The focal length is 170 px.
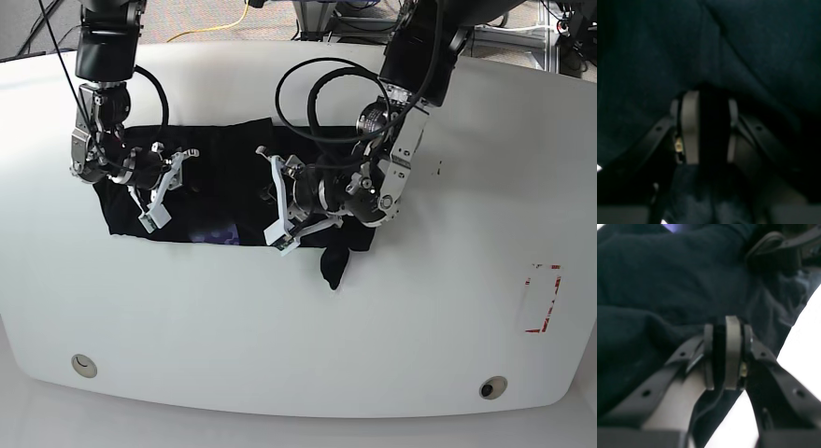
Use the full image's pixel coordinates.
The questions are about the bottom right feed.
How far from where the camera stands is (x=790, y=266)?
0.16 meters

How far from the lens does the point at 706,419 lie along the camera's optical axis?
177 mm

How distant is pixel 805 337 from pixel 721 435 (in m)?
0.16

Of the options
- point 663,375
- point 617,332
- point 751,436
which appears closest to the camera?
point 663,375

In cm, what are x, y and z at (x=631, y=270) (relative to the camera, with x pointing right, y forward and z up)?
(-6.2, 14.3, 5.3)

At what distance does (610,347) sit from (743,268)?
0.475 ft

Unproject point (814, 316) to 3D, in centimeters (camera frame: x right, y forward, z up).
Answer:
(14.2, 21.4, 2.7)

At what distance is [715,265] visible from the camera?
0.542 ft

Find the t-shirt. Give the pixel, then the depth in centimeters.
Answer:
[632,317], 14.3 centimeters

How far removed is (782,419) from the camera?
0.06 metres

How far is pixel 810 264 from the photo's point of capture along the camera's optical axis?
155 mm

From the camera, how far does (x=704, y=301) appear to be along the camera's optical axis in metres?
0.17

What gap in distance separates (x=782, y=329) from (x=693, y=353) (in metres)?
0.15

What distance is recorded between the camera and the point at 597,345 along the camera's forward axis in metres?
0.14

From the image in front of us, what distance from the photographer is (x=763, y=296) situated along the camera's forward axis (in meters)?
0.19

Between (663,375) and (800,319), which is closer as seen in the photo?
(663,375)

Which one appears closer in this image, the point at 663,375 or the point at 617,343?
the point at 663,375

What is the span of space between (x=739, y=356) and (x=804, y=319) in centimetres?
16.3
